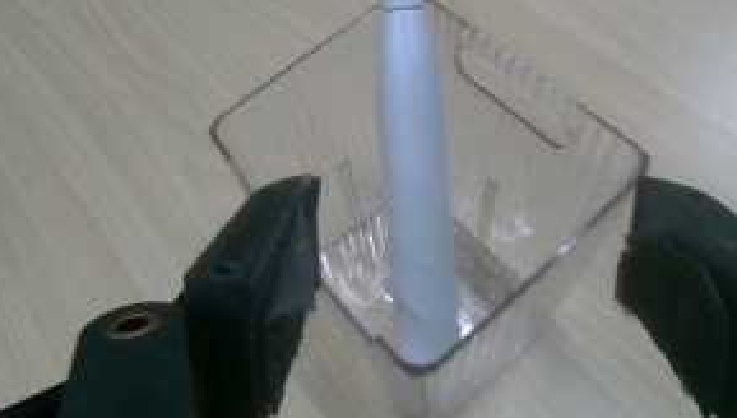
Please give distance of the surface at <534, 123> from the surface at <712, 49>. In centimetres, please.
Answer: It's about 21.8 centimetres.
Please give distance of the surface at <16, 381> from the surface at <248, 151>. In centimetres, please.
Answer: It's about 15.6 centimetres.
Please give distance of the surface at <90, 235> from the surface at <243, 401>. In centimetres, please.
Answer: It's about 25.3 centimetres.
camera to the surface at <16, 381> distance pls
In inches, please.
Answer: The depth is 10.2 inches.
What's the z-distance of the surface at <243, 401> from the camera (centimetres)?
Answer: 7.3 centimetres or so.
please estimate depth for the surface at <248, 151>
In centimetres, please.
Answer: Roughly 19.9 centimetres.
